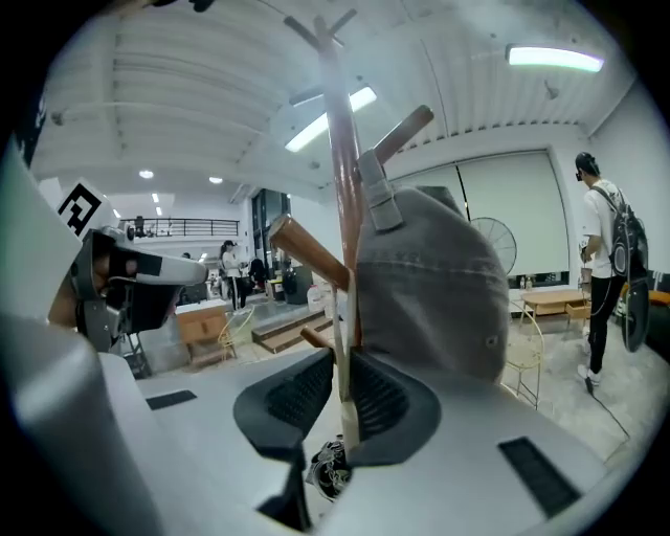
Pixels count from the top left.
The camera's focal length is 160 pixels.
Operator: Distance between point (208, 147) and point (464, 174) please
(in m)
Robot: 4.38 meters
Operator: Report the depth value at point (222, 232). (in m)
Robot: 6.09 meters
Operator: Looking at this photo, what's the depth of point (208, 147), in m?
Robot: 1.67 meters
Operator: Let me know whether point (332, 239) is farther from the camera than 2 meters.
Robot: yes
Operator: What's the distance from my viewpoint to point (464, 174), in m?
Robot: 2.22 meters
